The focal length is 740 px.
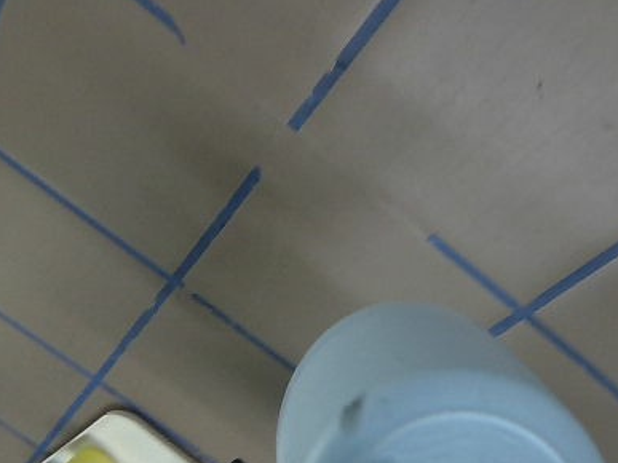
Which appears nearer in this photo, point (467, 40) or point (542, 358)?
point (467, 40)

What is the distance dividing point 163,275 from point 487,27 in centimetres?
40.9

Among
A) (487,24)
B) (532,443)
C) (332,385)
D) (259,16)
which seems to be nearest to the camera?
(532,443)

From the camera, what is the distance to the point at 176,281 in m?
0.73

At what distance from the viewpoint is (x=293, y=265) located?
66.1 cm

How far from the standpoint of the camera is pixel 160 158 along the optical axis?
64.3 centimetres

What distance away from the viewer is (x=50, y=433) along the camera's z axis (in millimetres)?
1023

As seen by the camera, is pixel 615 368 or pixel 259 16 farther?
pixel 615 368

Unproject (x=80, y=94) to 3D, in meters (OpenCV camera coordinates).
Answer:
(-0.186, -0.112, 0.633)

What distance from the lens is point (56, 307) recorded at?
0.83m

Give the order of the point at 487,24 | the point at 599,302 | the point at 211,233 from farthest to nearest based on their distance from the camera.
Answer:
the point at 211,233 → the point at 599,302 → the point at 487,24

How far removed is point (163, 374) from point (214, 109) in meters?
0.37

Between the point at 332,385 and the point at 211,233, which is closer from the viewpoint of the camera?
the point at 332,385

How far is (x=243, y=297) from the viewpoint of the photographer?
0.71m

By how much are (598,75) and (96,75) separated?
386mm

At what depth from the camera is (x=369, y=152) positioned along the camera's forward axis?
0.56 meters

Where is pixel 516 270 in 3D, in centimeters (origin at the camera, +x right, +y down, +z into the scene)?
(16.2, 3.1, 57.0)

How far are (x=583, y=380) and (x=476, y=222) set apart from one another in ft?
0.59

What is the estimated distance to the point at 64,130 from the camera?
66.5 cm

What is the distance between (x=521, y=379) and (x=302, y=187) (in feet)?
1.55

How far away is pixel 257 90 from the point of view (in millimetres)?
562

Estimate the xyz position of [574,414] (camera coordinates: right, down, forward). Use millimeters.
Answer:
(235, 163, 640)

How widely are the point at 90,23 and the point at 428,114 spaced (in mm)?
269
